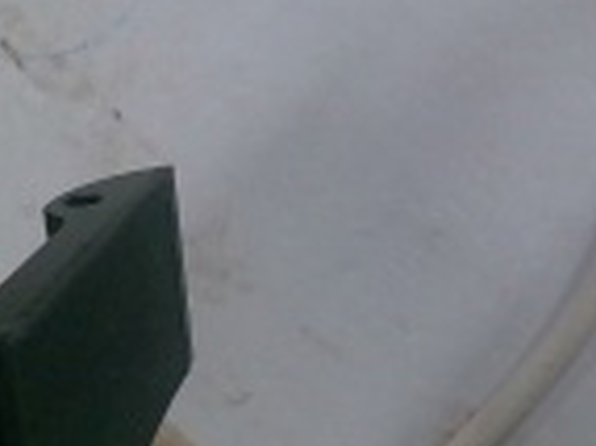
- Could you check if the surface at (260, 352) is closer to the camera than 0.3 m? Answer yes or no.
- Yes.
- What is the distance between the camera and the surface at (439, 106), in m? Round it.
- Somewhere near 0.20 m.
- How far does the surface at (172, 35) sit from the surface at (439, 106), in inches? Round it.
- Around 3 in.
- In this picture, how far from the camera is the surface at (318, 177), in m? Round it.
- I'd estimate 0.21 m.
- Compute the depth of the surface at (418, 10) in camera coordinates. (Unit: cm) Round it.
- Estimated at 21 cm.
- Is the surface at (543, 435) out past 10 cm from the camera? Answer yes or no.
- Yes.
